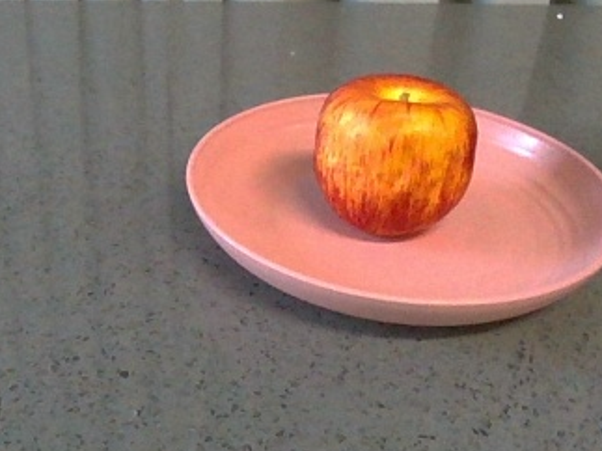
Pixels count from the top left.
Q1. Tell me how much farther the gripper must advance to line up with the apple.
A: 14 cm
B: 29 cm
C: 20 cm
D: 42 cm
A1. C: 20 cm

Q2. is the plate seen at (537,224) on the gripper's right side
A: Yes
B: No
A2. A: Yes

Q3. How far forward is the plate, measured from the fingertips along where the gripper points?
A: 6 cm
B: 14 cm
C: 22 cm
D: 9 cm
A3. C: 22 cm

